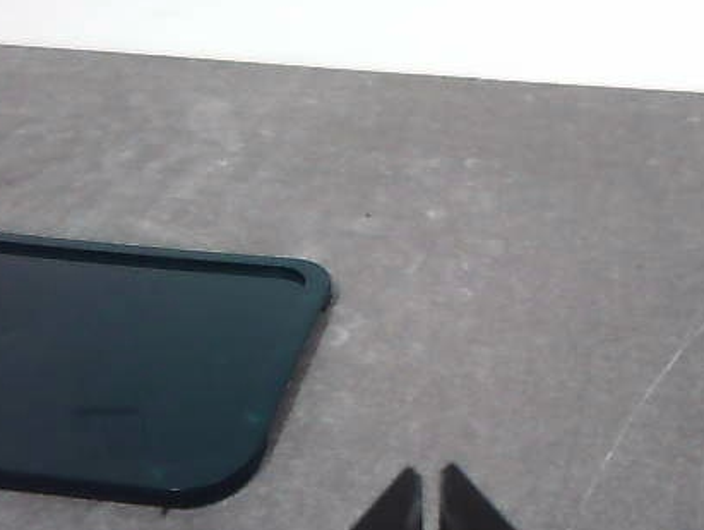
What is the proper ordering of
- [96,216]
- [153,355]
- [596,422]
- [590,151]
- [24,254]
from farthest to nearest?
[590,151], [96,216], [24,254], [153,355], [596,422]

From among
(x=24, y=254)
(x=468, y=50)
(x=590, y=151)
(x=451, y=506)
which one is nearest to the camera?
(x=451, y=506)

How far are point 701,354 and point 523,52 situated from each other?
1.313 ft

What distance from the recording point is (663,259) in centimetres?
41.4

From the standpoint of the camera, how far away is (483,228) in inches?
17.64

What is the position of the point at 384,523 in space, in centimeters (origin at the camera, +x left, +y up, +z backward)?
(-0.4, -3.4, -9.9)

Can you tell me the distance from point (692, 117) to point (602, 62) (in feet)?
0.315

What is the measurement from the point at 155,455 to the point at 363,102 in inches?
16.34

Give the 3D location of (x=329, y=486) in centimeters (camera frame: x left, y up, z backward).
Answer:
(0.8, -8.0, -27.8)

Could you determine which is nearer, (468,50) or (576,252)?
(576,252)

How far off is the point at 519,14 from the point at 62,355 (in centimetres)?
48.1

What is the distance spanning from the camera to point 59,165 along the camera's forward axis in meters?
0.530

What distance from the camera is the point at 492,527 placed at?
0.096 meters

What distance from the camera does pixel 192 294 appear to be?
1.266ft

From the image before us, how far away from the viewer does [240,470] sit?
27.9cm

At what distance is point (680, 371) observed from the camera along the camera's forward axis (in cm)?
32.9

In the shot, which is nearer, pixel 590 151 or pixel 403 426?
pixel 403 426

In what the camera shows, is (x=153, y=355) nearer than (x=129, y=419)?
No

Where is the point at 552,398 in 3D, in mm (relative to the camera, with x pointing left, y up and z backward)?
(-84, -56, -315)

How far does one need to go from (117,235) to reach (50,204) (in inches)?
2.39

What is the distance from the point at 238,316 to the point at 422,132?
27.0cm

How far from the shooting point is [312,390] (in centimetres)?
32.6

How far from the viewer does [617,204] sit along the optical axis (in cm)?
47.3
